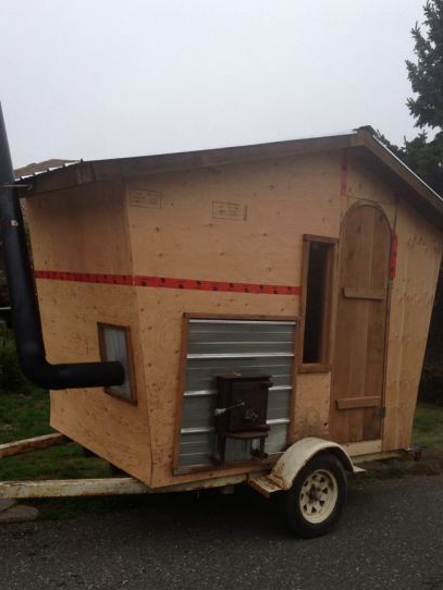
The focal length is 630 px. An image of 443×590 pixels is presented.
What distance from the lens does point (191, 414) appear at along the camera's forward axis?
4.70m

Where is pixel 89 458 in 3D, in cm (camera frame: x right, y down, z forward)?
(-142, 176, 675)

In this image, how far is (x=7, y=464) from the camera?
6.47m

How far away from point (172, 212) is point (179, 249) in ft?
0.89

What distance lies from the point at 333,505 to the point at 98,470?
8.06 feet

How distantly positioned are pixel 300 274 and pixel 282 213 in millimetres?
540

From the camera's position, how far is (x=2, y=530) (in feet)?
16.1

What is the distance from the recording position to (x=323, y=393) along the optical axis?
18.2 ft

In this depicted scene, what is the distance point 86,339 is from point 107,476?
5.37 feet

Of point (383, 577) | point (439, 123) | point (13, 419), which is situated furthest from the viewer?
point (439, 123)

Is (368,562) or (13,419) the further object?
(13,419)

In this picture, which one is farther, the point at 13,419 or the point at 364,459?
the point at 13,419

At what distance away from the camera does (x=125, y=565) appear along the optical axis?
4.33 meters

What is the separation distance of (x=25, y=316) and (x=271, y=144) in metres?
2.27

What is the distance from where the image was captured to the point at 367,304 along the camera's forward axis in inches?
232

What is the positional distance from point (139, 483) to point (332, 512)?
5.54 feet

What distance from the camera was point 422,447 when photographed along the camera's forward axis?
8.29m

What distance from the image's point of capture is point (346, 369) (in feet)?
19.0

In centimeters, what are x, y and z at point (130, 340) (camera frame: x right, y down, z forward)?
(-67, 33, 460)

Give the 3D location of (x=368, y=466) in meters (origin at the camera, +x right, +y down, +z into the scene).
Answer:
(1.68, 1.96, 7.17)

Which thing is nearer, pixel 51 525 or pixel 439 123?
pixel 51 525

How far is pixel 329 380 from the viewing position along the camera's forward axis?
558 centimetres

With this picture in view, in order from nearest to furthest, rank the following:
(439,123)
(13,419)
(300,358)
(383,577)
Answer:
(383,577)
(300,358)
(13,419)
(439,123)
